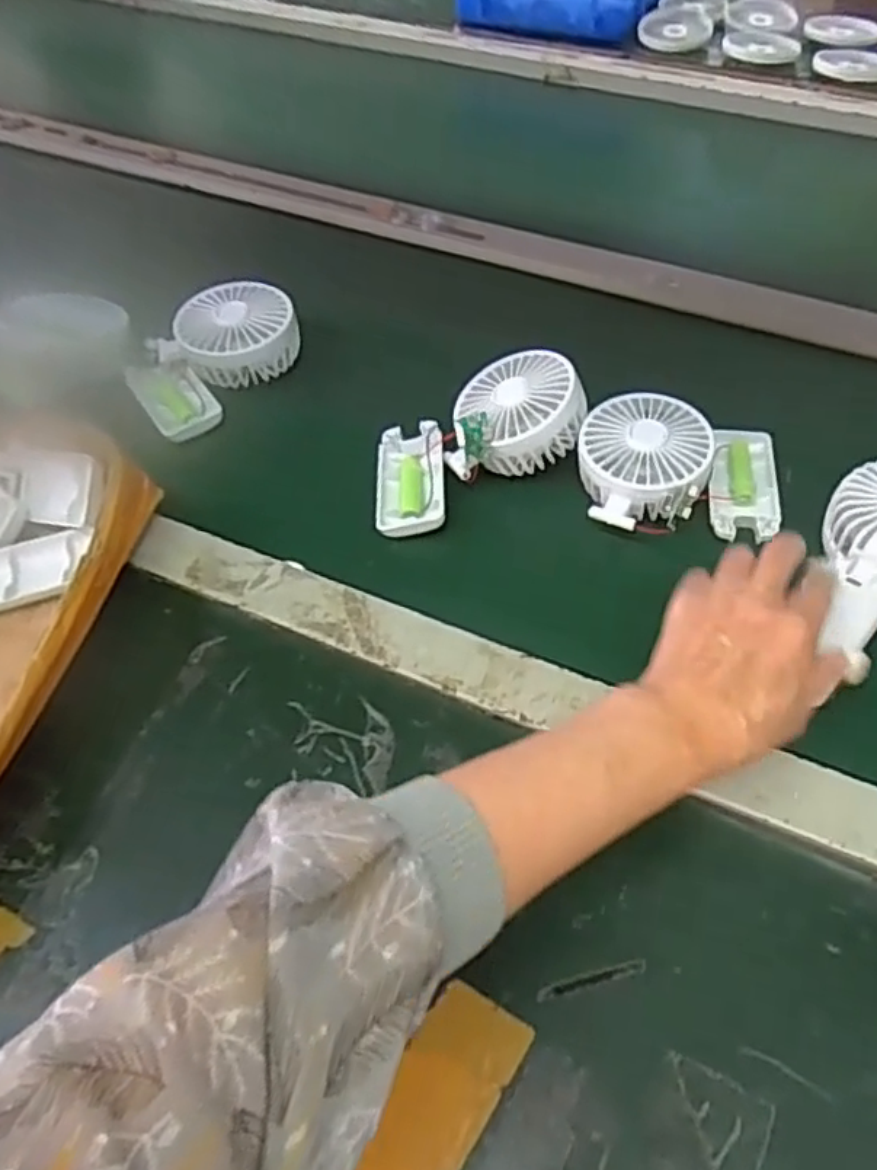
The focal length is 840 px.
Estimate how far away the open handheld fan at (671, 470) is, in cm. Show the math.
Edges: (577, 456), (777, 478)
Real size ≈ 13.4 cm
Apparent size = √((777 − 577)² + (478 − 456)²) = 201 px
Distance from the camera = focal length × real size ÷ apparent size = 840 × 13.4 ÷ 201 = 56.0 cm
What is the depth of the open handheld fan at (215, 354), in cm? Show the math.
Edges: (142, 409), (288, 295)
Real size ≈ 14.0 cm
Apparent size = √((288 − 142)² + (409 − 295)²) = 185 px
Distance from the camera = focal length × real size ÷ apparent size = 840 × 14.0 ÷ 185 = 63.6 cm
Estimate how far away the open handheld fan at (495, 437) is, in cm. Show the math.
Edges: (374, 510), (584, 391)
Real size ≈ 16.3 cm
Apparent size = √((584 − 374)² + (510 − 391)²) = 241 px
Distance from the camera = focal length × real size ÷ apparent size = 840 × 16.3 ÷ 241 = 56.8 cm
